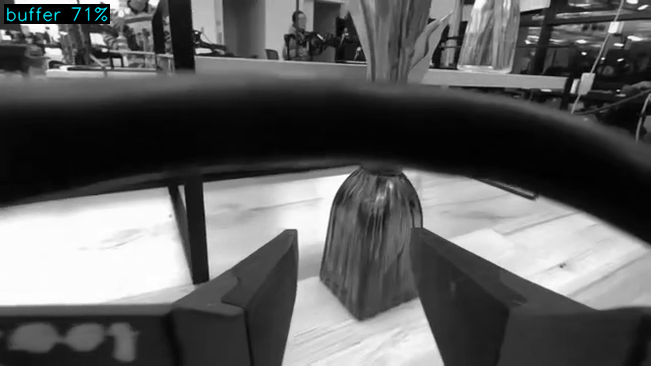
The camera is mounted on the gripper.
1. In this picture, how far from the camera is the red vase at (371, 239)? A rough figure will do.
0.19 meters
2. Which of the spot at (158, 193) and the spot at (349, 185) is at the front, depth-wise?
the spot at (349, 185)
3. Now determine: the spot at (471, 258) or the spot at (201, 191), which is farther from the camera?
the spot at (201, 191)
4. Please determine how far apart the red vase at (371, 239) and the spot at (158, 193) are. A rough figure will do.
0.28 meters
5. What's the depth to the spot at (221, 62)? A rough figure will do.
0.19 meters
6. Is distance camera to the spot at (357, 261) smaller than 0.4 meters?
yes
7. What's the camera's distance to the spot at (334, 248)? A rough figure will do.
0.22 meters
